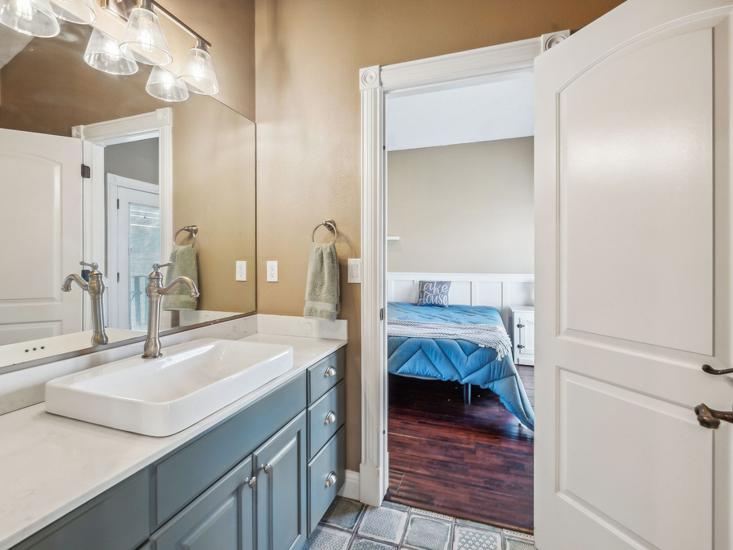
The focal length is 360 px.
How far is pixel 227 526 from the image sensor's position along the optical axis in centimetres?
100

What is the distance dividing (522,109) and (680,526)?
12.7 ft

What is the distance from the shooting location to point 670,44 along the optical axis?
105cm

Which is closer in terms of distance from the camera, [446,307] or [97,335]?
[97,335]

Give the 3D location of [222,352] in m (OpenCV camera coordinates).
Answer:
(-0.59, 0.31, 1.44)

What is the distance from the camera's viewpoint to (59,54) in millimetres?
1088

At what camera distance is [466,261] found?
16.3 ft

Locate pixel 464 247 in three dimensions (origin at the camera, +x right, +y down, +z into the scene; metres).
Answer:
(1.36, -0.39, 4.99)

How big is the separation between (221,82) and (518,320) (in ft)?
12.2

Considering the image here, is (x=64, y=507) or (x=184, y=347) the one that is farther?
(x=184, y=347)

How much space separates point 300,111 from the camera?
6.11 feet

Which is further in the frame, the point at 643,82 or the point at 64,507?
the point at 643,82

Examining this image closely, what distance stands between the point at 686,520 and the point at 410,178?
468cm

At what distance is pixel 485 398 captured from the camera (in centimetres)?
314

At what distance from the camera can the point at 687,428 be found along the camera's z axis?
40.9 inches

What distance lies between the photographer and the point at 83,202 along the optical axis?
1.14 meters

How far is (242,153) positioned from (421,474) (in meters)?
2.02

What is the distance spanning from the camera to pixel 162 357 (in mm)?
1240

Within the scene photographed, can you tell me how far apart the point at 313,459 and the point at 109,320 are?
0.94m

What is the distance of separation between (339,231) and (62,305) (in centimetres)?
111

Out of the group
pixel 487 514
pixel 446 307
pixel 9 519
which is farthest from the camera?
pixel 446 307

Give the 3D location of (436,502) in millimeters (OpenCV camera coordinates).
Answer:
(352, 1145, 1797)

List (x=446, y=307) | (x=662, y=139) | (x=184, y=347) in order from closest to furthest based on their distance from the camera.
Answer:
(x=662, y=139) → (x=184, y=347) → (x=446, y=307)
